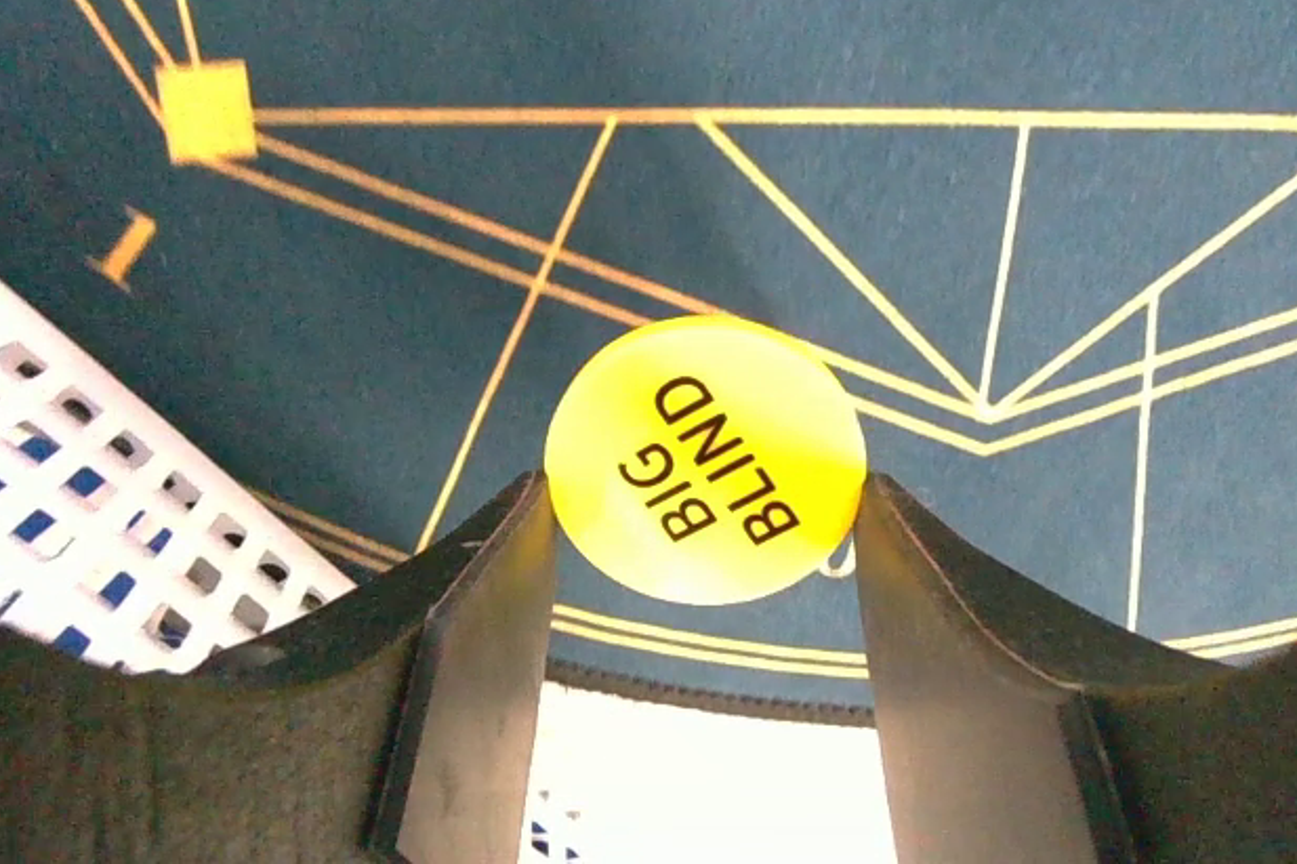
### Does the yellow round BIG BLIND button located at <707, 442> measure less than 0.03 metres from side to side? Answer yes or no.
no

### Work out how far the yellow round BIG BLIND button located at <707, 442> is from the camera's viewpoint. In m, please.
0.133 metres

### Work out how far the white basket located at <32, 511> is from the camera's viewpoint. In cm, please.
13.2 centimetres

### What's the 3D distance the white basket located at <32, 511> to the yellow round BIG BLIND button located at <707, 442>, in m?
0.100 metres

